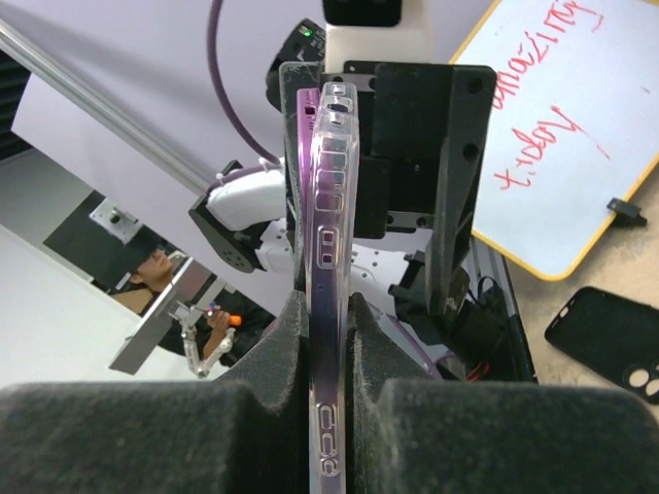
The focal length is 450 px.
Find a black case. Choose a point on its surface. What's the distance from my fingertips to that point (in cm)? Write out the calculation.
Where the fingertips would meet: pixel (328, 300), depth: about 15.0 cm
Black case: pixel (615, 333), depth: about 41.7 cm
Ahead = object depth - fingertip depth = 41.7 - 15.0 = 26.7 cm
Right of the fingertips: about 26.6 cm
Down from the fingertips: about 6.0 cm
Distance = sqrt(ahead^2 + right^2 + down^2) = sqrt(26.7^2 + 26.6^2 + 6.0^2) = 38.2 cm
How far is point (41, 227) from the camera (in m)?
3.029
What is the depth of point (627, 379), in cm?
38.0
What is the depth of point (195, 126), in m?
0.795
